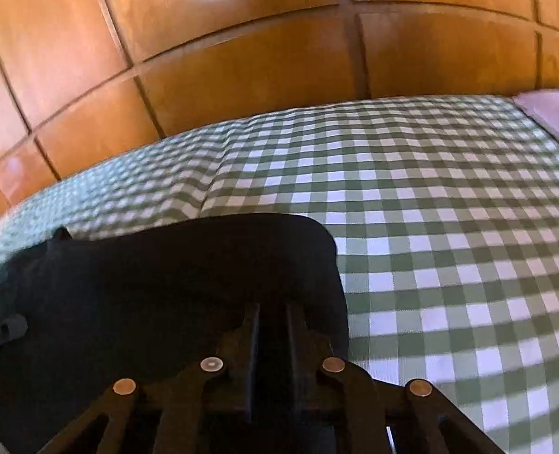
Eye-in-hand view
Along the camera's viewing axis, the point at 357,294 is 154mm out.
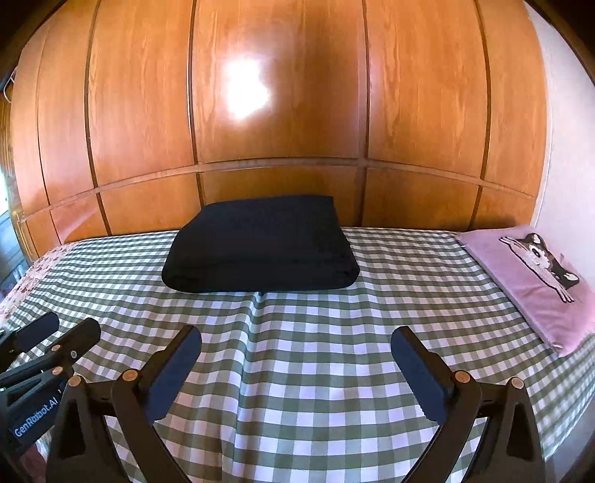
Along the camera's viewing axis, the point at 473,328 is 247mm out.
